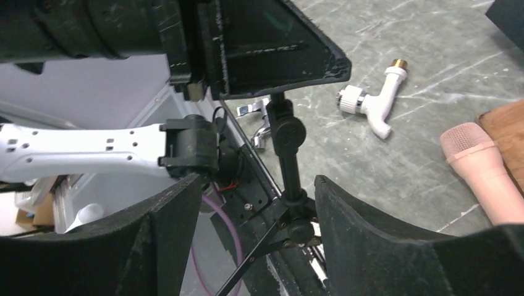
Does the microphone lie to the left of the claw here? True or false?
=> False
Compared with the gripper, is the wooden board at <501, 121> farther left? True or false?
=> False
Moving 200 millimeters along the pointing direction, do the gripper's fingertips overshoot the wooden board at <501, 121>? True or false?
=> True
Say the robot moves its gripper 41 millimeters forward in the direction it's pointing. Would the fingertips end up past where they'd be level with the microphone? True or false?
=> False
